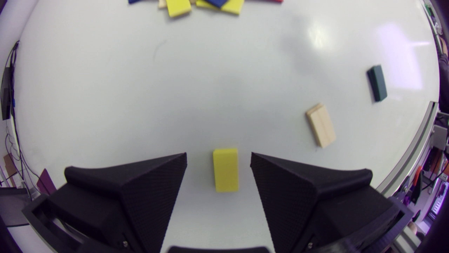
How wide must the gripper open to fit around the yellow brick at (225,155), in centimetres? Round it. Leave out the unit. 2
